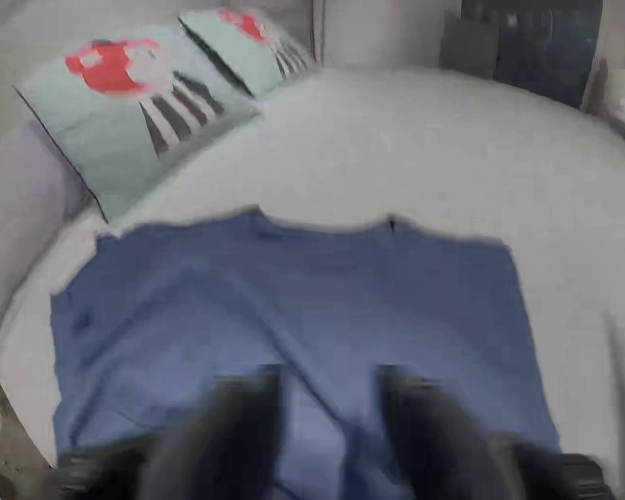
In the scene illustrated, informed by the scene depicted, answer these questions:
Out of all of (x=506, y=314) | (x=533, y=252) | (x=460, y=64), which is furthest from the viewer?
(x=460, y=64)

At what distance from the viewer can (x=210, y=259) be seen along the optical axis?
285 millimetres

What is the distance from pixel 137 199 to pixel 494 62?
6.522 feet

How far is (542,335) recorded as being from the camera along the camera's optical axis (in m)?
0.187

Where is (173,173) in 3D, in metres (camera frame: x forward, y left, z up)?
(0.432, 0.247, 0.135)

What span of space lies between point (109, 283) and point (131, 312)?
6.4 cm

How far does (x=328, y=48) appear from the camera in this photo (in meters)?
2.150

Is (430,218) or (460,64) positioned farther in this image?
(460,64)

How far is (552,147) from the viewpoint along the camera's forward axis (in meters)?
0.450

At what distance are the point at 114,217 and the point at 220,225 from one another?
21.1 centimetres

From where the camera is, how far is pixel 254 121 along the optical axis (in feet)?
1.866

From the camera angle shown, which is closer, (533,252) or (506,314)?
(506,314)

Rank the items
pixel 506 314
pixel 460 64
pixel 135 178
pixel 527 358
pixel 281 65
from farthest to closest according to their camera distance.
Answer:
pixel 460 64, pixel 281 65, pixel 135 178, pixel 506 314, pixel 527 358

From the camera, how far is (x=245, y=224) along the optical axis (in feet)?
1.047

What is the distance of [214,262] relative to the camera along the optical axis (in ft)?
0.925

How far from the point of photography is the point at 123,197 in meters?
0.366

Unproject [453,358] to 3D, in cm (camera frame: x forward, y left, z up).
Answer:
(19.0, -11.4, -8.9)

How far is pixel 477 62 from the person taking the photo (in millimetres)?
1252

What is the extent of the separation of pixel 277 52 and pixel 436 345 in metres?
0.921

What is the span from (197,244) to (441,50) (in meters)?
1.908

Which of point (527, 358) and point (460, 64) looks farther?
point (460, 64)

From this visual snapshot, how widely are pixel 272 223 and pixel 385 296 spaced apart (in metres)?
0.157

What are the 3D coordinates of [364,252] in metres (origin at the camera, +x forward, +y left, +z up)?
(0.277, -0.054, -0.003)
